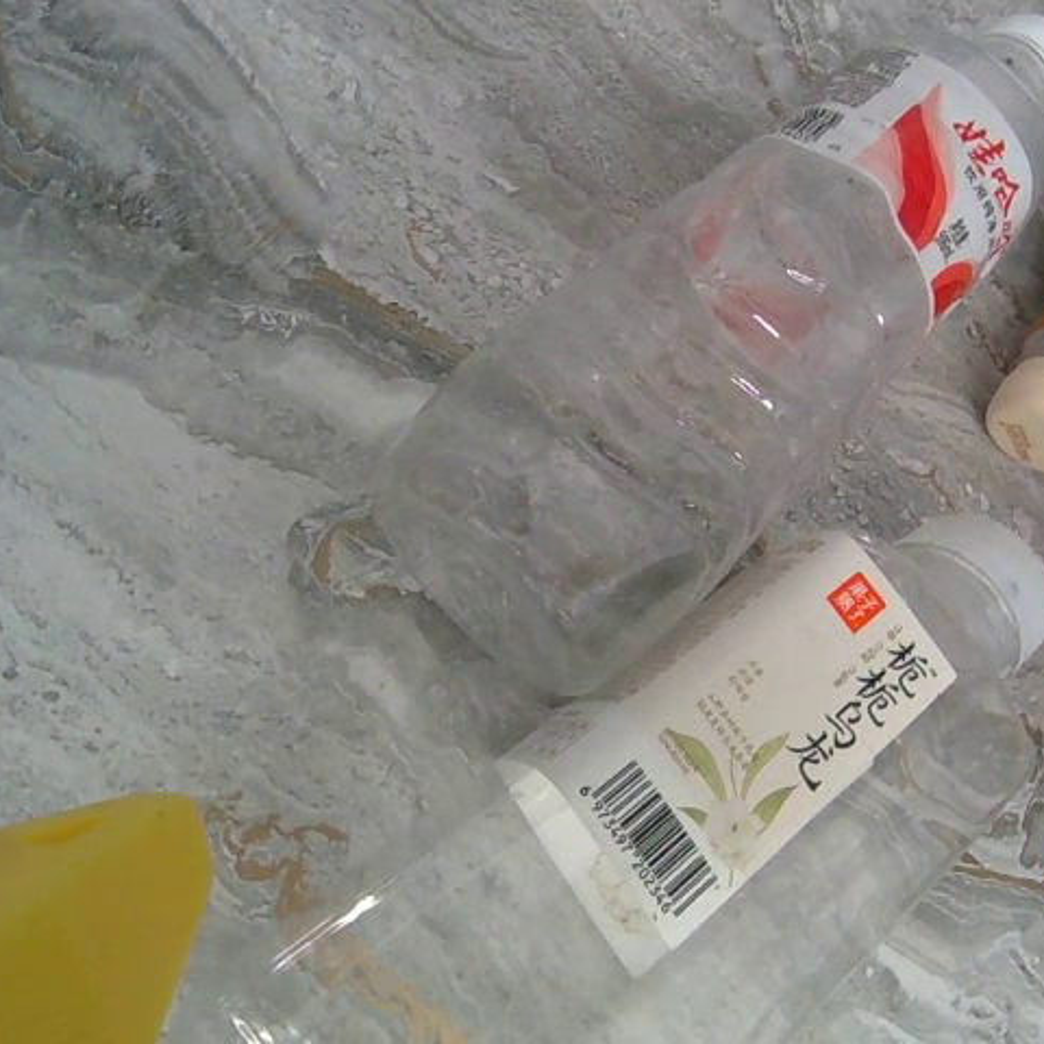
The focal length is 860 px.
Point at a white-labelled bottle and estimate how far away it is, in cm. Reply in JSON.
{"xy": [586, 479], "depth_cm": 14.2}
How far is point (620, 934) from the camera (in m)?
0.178
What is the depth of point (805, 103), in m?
0.187
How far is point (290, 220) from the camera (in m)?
0.195
